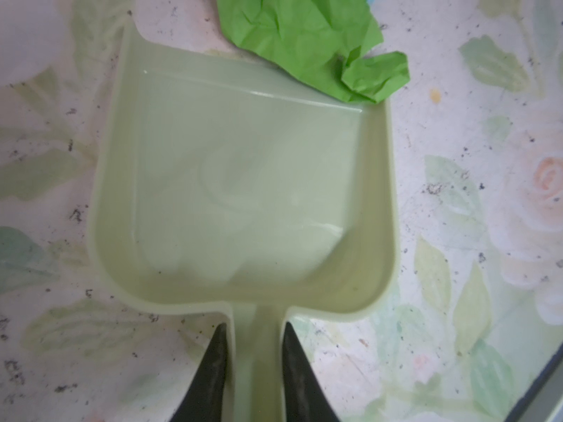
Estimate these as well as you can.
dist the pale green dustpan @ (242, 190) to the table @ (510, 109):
6.9 in.
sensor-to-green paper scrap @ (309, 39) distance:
4.8 in.
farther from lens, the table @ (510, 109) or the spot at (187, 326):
The table @ (510, 109).
